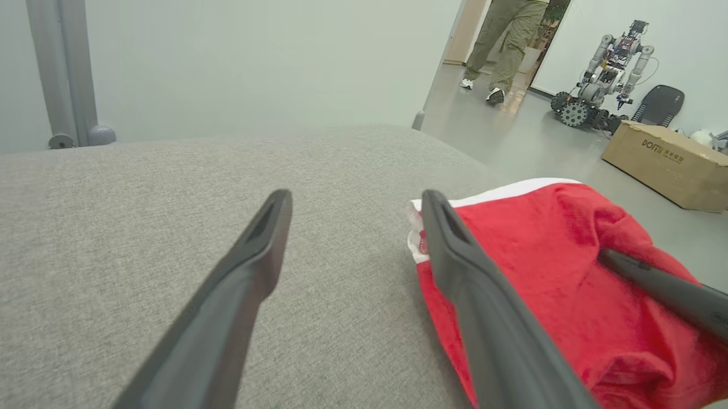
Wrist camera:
<question>What's the depth to the point at [678, 346] (cm)? Answer in JSON.</question>
<answer>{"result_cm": 18.4}</answer>
<question>What's the depth to the point at [427, 48] (cm)? Answer in JSON.</question>
<answer>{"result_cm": 100.7}</answer>
<question>What's the depth to the point at [193, 151] (cm)? Answer in JSON.</question>
<answer>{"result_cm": 34.4}</answer>
<question>What's the depth to the point at [641, 91] (cm)? Answer in JSON.</question>
<answer>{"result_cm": 360.0}</answer>
<question>What's the depth to the point at [432, 337] (cm)? Answer in JSON.</question>
<answer>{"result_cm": 22.7}</answer>
<question>What's the depth to the point at [482, 181] (cm)? Answer in JSON.</question>
<answer>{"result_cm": 47.3}</answer>
<question>What depth does the camera see the point at [119, 168] at (cm)? Answer in JSON.</question>
<answer>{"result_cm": 27.8}</answer>
